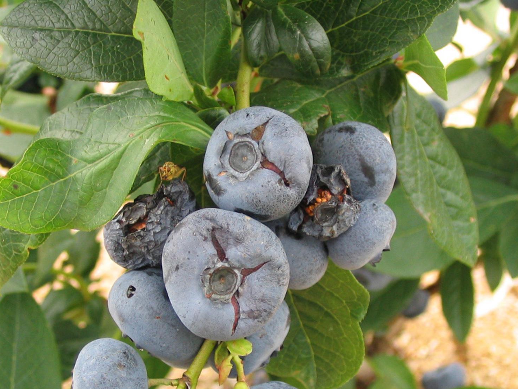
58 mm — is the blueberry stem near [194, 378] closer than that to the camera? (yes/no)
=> No.
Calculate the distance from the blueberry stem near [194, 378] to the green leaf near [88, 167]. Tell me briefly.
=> Estimated: 30 mm.
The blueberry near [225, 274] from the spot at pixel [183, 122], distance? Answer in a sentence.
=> I'd say 23 mm.
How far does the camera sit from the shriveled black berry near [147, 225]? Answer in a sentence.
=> The depth is 108 mm.
